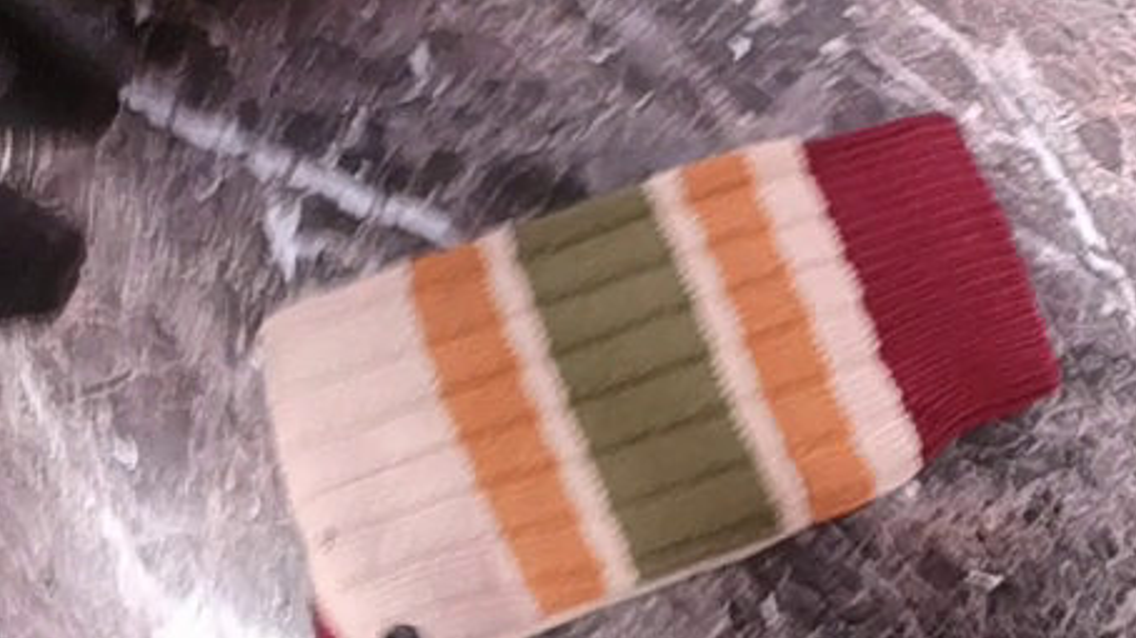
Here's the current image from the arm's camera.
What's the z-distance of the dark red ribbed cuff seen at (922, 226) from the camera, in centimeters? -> 17.7 cm
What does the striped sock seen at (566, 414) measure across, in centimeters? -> 8.0 cm
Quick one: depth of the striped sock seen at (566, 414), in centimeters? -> 17.4 cm
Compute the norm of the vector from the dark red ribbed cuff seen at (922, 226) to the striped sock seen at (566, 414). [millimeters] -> 87 mm
